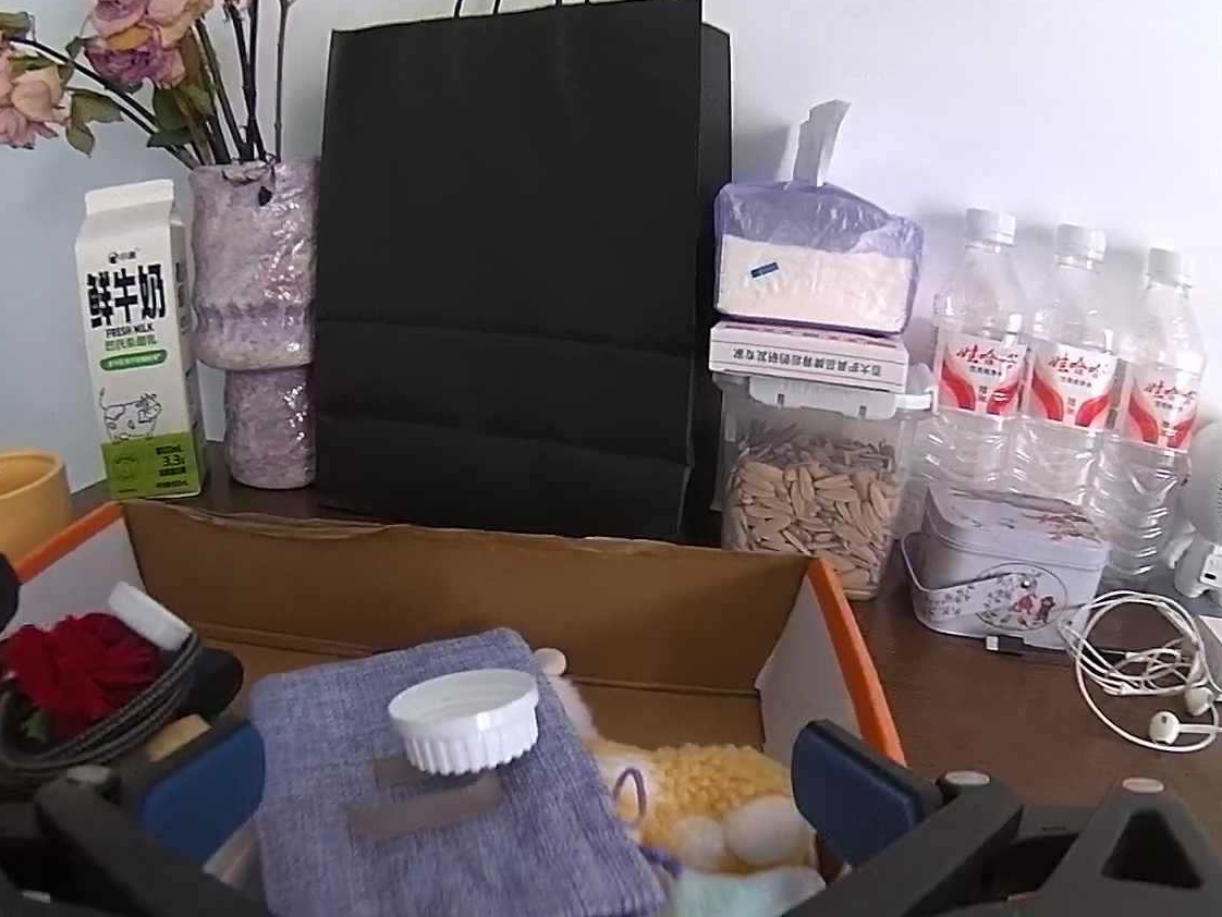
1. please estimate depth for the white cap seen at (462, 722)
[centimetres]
Roughly 20.6 centimetres
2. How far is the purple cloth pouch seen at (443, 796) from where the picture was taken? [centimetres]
Roughly 20.6 centimetres
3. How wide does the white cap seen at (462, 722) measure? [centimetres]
Roughly 3.8 centimetres
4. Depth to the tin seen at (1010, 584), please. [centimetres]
Roughly 37.6 centimetres
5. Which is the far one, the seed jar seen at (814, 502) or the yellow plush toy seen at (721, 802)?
The seed jar
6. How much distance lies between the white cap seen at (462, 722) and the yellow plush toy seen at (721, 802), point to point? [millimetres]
Roughly 76 millimetres
